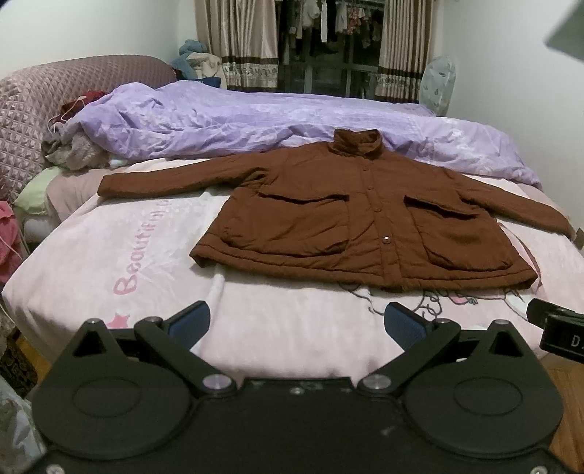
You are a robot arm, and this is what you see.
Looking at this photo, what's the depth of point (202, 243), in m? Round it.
0.39 m, roughly.

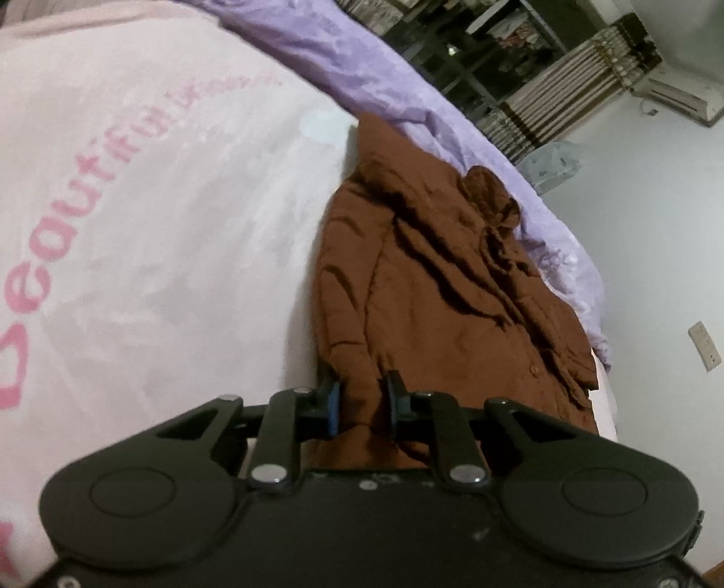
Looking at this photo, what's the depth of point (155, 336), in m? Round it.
0.13 m, roughly.

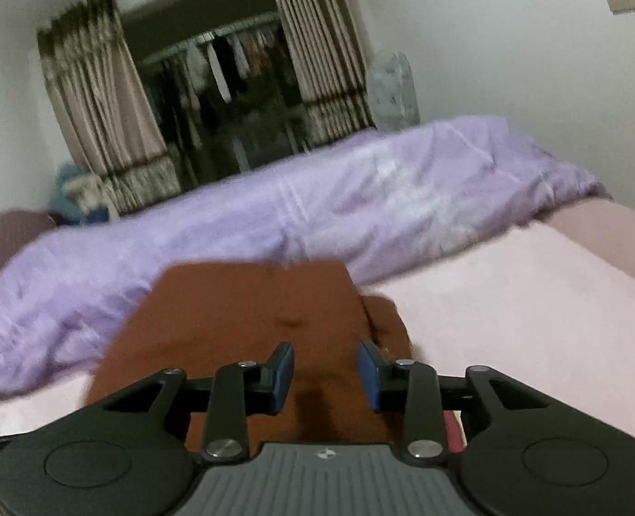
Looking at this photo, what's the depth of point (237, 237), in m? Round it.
0.54 m, roughly.

